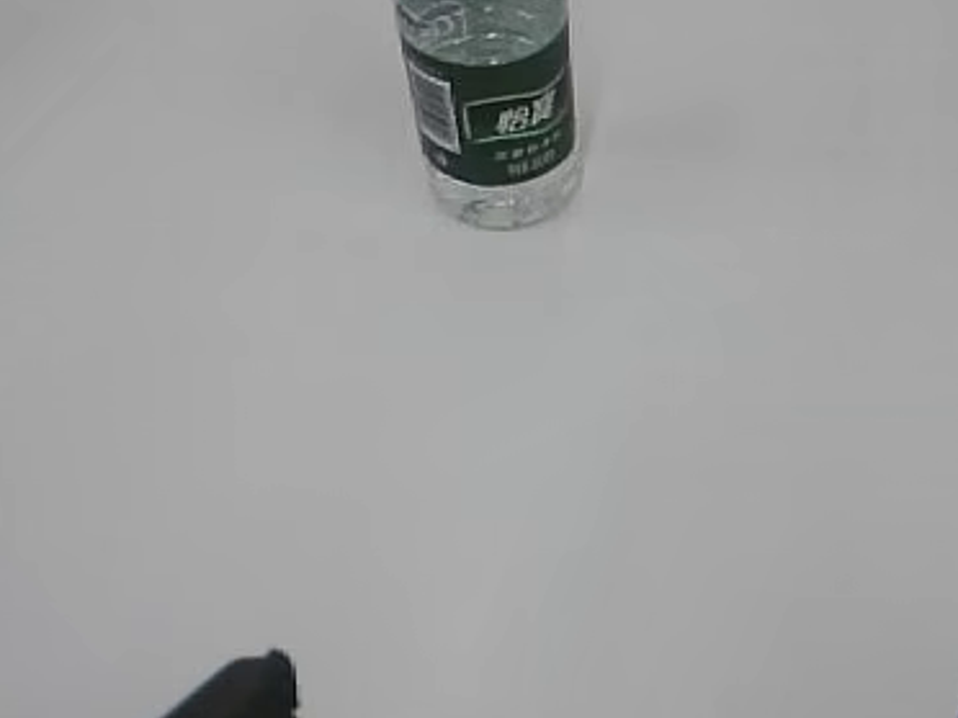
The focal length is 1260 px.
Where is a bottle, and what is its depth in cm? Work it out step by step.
Pixel: (490, 55)
Opposite edges: (399, 49), (569, 35)
Size in pixels = sqrt((569 - 399)^2 + (49 - 35)^2) = 171 px
Actual size: about 5.8 cm
Depth = focal length * actual size / size in pixels = 1260 * 5.8 / 171 = 42.7 cm
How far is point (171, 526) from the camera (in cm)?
39.8
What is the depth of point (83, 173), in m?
0.497
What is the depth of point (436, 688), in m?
0.365
